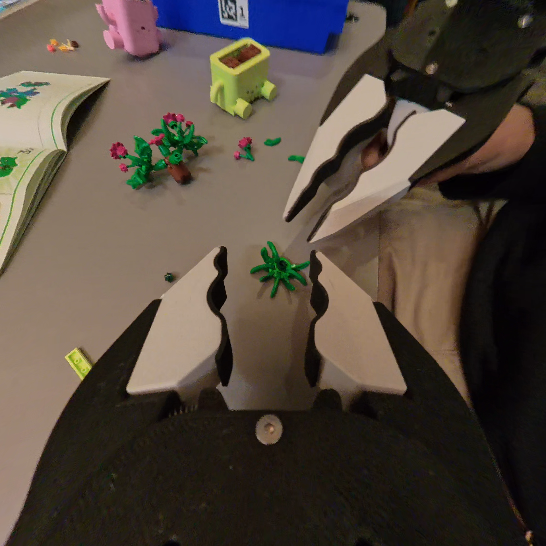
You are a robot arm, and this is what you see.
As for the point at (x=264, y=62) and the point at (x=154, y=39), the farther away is the point at (x=154, y=39).
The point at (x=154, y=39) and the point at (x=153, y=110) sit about 123 millimetres from each other.
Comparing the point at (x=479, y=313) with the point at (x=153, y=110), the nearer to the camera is the point at (x=479, y=313).
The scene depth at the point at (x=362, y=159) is 179 millimetres.
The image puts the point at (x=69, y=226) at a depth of 190 millimetres.
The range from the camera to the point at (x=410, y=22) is 135 millimetres.
